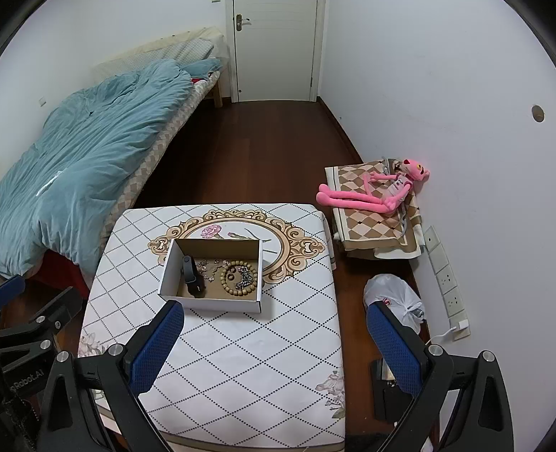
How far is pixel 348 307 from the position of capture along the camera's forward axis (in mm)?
820

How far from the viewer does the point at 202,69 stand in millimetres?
1389

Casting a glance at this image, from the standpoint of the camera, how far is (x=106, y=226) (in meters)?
0.503

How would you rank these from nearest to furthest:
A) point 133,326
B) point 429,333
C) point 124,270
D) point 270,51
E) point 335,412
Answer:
point 335,412, point 133,326, point 124,270, point 429,333, point 270,51

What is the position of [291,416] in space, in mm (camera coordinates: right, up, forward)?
(24, -314, 264)

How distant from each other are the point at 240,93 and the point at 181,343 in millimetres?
2409

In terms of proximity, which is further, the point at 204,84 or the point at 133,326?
the point at 204,84

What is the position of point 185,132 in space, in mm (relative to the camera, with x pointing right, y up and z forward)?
(-812, 835, 1703)

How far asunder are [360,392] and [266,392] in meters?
0.559

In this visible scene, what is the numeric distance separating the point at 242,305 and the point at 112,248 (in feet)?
1.305

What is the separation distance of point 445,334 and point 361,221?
22.28 inches

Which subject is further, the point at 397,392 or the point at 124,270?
the point at 397,392

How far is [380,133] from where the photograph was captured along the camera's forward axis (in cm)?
104.0

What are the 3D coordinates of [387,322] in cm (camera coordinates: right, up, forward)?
(5.0, -4.3, 8.4)

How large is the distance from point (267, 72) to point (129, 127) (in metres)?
1.806

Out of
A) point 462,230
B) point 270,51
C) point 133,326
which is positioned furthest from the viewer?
point 270,51

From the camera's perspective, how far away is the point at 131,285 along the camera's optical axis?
0.401 m

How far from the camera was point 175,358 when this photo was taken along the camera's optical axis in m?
0.318

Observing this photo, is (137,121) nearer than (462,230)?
No

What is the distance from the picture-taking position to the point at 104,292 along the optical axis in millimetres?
382

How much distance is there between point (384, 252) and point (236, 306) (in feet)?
2.064

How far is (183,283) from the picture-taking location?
41.1 centimetres

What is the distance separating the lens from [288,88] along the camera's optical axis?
2064 millimetres
